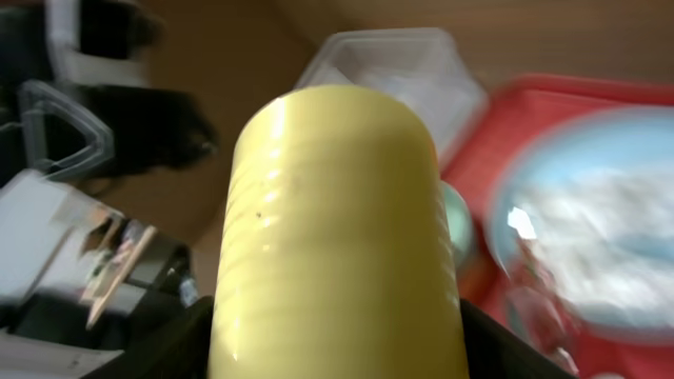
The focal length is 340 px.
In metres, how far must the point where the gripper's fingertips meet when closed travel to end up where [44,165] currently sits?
0.219

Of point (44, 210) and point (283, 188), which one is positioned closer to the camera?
point (283, 188)

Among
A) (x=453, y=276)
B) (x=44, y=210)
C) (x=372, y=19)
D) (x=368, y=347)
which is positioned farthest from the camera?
(x=44, y=210)

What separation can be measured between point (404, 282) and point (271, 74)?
91.2 cm

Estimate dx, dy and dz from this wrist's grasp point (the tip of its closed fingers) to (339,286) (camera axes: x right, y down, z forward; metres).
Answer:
(0.001, -0.016, -0.028)

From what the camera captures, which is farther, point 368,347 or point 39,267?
point 39,267

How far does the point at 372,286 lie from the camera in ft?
0.221

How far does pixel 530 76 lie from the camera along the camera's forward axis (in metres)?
0.388

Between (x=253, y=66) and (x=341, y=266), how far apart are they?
898 mm

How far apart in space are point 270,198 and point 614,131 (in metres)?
0.356

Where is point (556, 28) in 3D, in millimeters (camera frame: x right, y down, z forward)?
(273, -196, 414)

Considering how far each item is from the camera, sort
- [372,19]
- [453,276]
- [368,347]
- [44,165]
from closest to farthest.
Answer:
[368,347] < [453,276] < [44,165] < [372,19]

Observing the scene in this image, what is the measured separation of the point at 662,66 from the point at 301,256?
408mm

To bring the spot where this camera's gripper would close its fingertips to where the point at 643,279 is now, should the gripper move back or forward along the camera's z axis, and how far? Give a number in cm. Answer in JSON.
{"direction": "forward", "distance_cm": 12.2}

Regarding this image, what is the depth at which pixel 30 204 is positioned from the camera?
2325mm

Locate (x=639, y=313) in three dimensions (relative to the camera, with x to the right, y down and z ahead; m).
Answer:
(0.198, 0.080, 0.218)

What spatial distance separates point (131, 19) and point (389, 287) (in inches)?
10.60

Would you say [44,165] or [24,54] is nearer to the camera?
[44,165]

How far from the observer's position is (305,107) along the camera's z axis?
0.087m

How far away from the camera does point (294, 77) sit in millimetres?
935

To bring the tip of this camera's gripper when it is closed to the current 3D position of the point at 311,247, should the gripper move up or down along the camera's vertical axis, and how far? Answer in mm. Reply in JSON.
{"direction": "up", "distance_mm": 23}

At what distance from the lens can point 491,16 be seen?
1.679 ft

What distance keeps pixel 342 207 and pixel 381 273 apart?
0.016 meters

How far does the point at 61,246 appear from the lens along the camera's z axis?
2.297m

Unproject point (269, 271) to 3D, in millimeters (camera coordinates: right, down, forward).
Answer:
(-13, 17, 71)

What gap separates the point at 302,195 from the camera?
7.5 cm

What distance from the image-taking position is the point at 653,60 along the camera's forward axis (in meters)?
0.317
